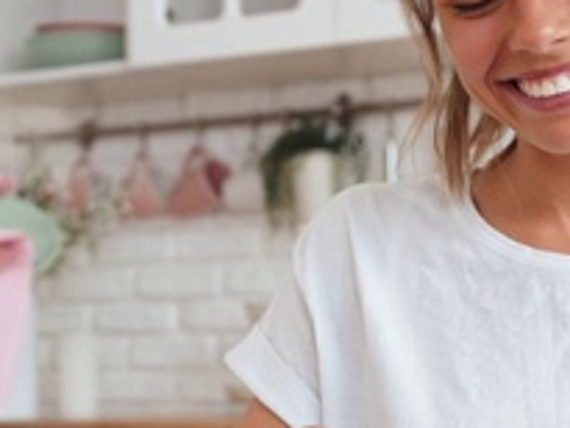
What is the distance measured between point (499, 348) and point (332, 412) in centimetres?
17

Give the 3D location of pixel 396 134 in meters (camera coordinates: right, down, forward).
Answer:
(0.23, -0.16, 3.39)

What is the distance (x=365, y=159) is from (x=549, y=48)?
2.10 meters

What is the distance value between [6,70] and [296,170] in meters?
0.77

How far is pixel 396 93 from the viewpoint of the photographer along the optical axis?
11.2 feet

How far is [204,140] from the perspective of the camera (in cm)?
361

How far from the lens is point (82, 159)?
3730 millimetres

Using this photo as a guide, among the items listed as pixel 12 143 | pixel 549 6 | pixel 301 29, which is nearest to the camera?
pixel 549 6

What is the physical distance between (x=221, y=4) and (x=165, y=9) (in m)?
0.12

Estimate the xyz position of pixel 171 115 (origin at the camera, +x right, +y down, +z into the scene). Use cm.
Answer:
(-25, -22, 366)

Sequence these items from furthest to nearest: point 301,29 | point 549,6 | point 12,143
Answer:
point 12,143 → point 301,29 → point 549,6

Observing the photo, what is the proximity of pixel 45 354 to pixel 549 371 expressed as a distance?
2511mm

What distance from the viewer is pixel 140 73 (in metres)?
3.44

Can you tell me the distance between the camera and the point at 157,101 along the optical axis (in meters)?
3.68

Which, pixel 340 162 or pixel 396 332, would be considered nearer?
pixel 396 332

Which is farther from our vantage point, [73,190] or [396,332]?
[73,190]

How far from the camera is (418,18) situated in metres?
1.52

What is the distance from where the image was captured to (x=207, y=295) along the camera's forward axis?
140 inches

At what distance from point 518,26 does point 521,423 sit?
12.9 inches

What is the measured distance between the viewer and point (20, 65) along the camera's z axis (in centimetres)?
369

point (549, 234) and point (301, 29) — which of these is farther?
point (301, 29)

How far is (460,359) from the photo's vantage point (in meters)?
1.40

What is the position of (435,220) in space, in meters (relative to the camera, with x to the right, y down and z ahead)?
(0.14, 0.01, 1.50)
